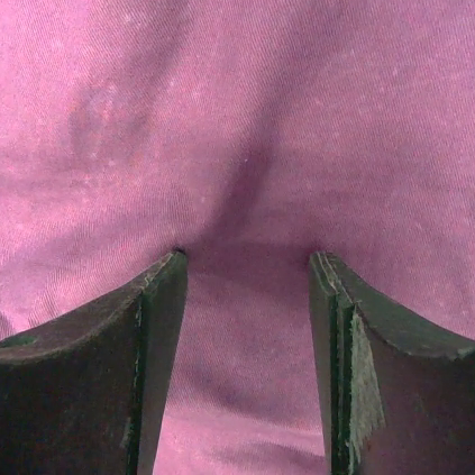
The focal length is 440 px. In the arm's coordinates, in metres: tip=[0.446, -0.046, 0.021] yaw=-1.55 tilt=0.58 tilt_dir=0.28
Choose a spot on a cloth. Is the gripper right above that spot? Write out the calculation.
Cloth: at (402, 104)
Where the gripper would land: (248, 254)
Error right in the picture ≈ 0.046 m
Error up in the picture ≈ 0.052 m
Picture right, in the arm's axes = (cos(yaw), sin(yaw)) = (cos(-1.55), sin(-1.55)) = (0.021, -1.000)
Picture up, in the arm's axes = (-sin(yaw), cos(yaw)) = (1.000, 0.021)
Move = error right * picture right + error up * picture up = 0.046 * (0.021, -1.000) + 0.052 * (1.000, 0.021) = (0.053, -0.045) m
Target = tip + move = (0.446, -0.046) + (0.053, -0.045) = (0.499, -0.091) m
Length of the move = sqrt(0.053^2 + (-0.045)^2) = 0.070 m
Lined up (within 0.02 m)? 0.070 >= 0.02, so no
